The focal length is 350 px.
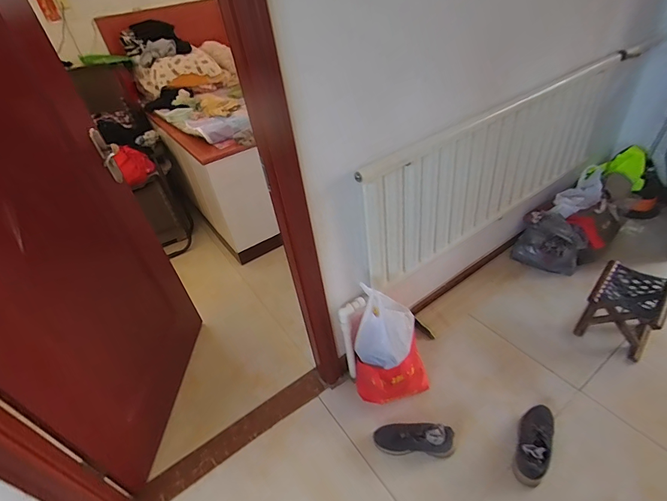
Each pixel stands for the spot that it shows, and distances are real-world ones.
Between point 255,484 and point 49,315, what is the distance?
857 mm

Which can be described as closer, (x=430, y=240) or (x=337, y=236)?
(x=337, y=236)

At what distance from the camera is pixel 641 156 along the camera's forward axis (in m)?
2.188

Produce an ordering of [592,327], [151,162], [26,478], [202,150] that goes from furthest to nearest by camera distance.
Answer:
[151,162], [202,150], [592,327], [26,478]

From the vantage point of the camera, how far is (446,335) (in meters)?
1.731

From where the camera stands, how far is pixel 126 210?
1.388 m

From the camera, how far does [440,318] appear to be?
1772 mm

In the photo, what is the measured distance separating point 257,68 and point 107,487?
1.371 meters

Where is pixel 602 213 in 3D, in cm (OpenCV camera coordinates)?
(159.8, -21.9, 210.6)

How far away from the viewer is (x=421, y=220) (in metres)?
1.348

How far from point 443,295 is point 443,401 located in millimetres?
557

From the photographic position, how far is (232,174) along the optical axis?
78.36 inches

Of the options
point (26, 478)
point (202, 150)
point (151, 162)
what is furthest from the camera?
point (151, 162)

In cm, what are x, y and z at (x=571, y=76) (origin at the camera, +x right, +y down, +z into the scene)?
(105.1, -76.8, 156.6)

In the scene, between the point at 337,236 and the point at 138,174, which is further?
the point at 138,174

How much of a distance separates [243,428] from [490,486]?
0.957 m

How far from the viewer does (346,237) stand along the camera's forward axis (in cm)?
125.0

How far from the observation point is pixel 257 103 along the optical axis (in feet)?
2.759

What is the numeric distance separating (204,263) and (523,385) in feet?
6.396

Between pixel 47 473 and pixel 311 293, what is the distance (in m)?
0.867

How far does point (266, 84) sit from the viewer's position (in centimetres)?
79.5

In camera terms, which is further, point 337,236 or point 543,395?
point 543,395

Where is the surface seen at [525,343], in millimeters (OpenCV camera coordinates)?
(896, 435, 1656)
